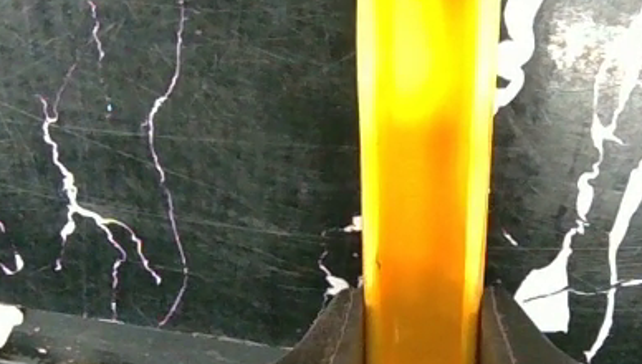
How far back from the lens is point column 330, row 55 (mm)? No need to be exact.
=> 138
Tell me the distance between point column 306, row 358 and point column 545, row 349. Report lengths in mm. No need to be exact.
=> 35
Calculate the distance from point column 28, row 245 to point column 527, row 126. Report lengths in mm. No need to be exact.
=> 111
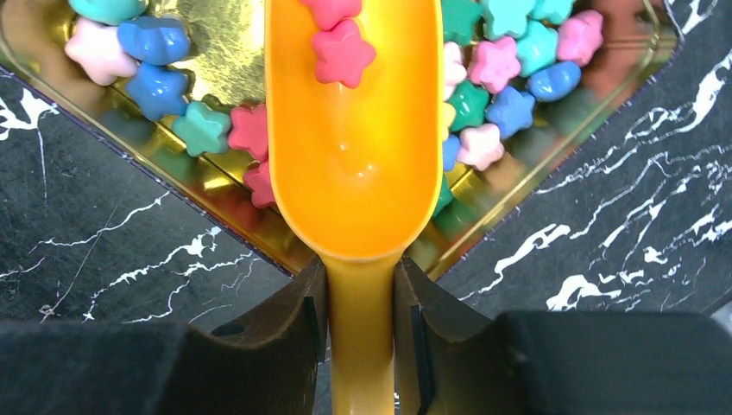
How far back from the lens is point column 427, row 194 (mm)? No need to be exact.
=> 134
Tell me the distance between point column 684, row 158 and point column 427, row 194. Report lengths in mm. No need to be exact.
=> 195
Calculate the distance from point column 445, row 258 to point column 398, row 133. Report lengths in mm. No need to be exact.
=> 60
